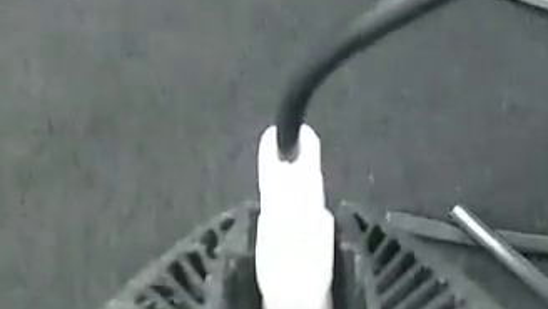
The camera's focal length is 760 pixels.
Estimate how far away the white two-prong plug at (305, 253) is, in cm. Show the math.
Physical size ≈ 1.3 cm
Edge pixels: (256, 253), (334, 253)
Size in the image = 334 − 256 = 78 px
Depth = focal length × physical size / size in the image = 760 × 1.3 / 78 = 12.7 cm
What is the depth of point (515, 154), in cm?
20.4
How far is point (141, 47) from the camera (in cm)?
23.6
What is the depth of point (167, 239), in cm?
20.9
